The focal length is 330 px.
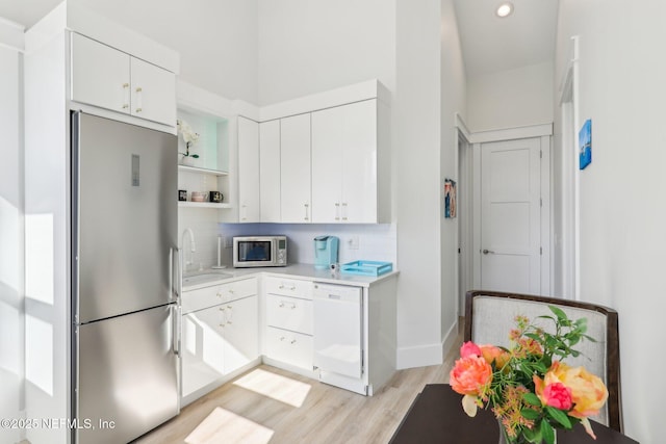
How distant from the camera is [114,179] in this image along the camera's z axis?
6.34 ft

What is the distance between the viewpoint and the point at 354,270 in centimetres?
300

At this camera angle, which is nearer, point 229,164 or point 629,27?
point 629,27

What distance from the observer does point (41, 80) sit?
1.95m

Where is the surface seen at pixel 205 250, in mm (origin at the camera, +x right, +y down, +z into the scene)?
(-1254, 276, 3277)

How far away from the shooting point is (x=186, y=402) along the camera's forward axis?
8.05 ft

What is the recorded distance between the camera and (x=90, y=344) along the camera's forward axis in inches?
72.2

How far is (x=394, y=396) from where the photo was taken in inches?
102

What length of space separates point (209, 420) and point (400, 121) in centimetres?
287

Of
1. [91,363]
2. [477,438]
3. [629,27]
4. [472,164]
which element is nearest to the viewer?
[477,438]

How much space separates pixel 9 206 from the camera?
2049 millimetres

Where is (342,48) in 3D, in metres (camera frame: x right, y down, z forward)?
(0.10, -1.78, 3.41)

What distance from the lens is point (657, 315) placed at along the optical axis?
0.85m

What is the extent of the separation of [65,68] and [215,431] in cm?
232

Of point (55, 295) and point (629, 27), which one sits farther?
point (55, 295)

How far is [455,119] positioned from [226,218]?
2.71 m

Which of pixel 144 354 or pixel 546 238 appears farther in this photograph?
pixel 546 238

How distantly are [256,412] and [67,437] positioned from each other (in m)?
1.09

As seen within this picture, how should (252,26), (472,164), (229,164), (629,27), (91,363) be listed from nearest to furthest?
(629,27) → (91,363) → (229,164) → (252,26) → (472,164)

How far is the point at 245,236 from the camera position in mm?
3475

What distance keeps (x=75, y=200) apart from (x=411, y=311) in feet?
8.85

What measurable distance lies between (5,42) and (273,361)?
2.96 meters

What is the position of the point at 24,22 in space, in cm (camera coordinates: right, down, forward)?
(-197, -128, 213)
